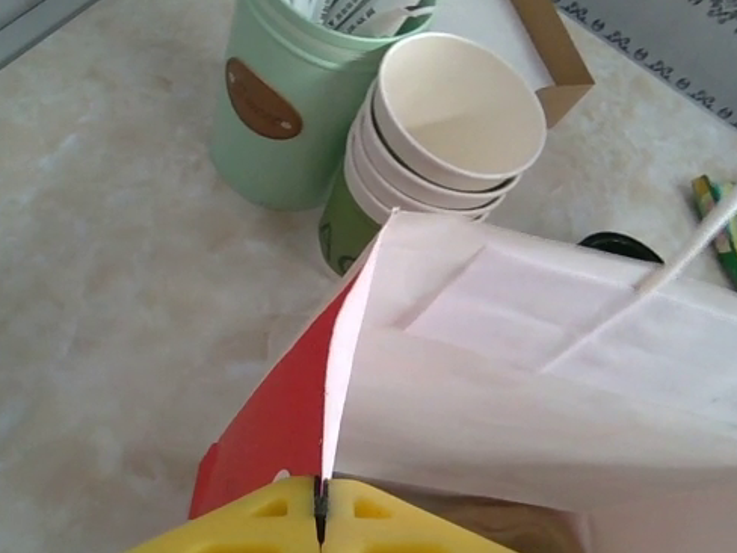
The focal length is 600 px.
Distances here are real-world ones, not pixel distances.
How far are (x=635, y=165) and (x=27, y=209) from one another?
1.672ft

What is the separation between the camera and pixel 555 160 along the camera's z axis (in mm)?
536

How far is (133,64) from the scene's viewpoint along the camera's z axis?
427mm

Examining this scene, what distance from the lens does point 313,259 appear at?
408mm

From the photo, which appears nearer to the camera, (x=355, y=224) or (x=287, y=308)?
(x=355, y=224)

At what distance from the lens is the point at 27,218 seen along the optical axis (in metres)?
0.35

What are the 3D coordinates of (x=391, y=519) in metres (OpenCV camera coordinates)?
(0.003, 0.032, 0.077)

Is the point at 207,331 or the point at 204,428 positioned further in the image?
the point at 207,331

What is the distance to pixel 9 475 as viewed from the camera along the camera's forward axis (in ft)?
0.95

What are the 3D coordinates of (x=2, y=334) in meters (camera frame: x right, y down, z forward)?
(-0.206, 0.033, 0.316)

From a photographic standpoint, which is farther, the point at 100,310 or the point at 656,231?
the point at 656,231

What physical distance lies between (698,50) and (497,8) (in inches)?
10.85

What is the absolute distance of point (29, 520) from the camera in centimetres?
28.3

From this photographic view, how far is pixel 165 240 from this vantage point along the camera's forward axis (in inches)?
14.79

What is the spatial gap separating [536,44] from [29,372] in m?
0.49

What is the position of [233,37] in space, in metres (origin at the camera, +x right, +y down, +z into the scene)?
(-0.076, -0.133, 0.329)

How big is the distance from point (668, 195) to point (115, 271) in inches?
19.08

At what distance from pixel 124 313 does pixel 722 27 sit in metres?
0.67

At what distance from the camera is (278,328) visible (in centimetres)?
37.7

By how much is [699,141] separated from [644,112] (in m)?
0.07

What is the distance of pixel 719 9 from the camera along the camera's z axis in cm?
65.4

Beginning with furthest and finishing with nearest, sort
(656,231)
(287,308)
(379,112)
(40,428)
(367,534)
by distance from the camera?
(656,231), (287,308), (40,428), (379,112), (367,534)

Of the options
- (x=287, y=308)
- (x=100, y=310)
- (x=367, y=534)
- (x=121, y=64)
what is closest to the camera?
(x=367, y=534)
